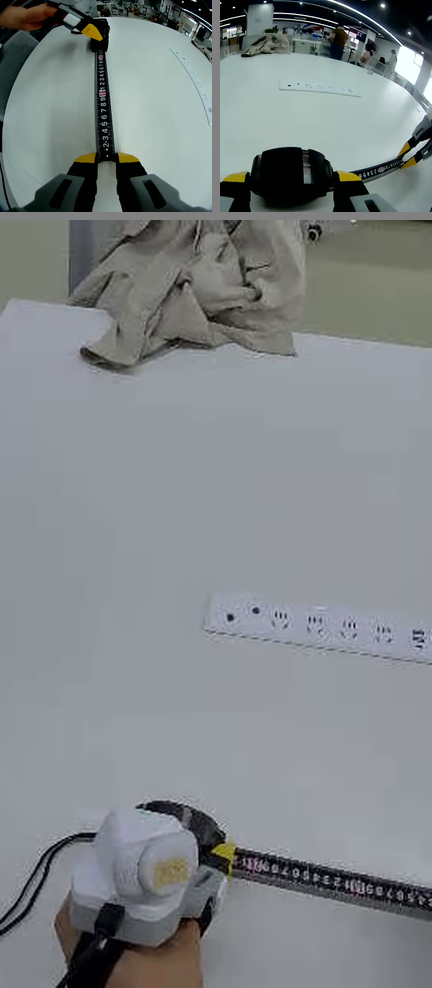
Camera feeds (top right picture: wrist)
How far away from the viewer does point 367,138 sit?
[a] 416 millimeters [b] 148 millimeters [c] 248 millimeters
c

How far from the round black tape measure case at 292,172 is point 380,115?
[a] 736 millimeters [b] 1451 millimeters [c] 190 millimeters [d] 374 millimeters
d

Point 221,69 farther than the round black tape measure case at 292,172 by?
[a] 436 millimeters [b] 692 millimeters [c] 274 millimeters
c

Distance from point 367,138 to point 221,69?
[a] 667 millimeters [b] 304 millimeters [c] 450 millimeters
a

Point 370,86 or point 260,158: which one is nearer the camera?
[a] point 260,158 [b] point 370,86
a

